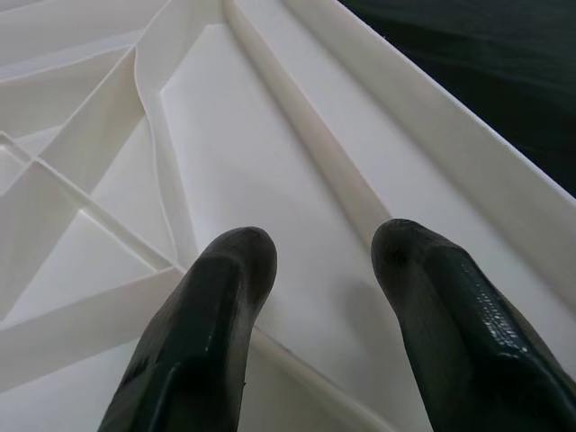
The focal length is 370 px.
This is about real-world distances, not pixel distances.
- point (289, 96) / point (533, 289) distance: 11.6 cm
- depth at point (289, 96): 16.0 cm
- depth at point (373, 103): 16.6 cm
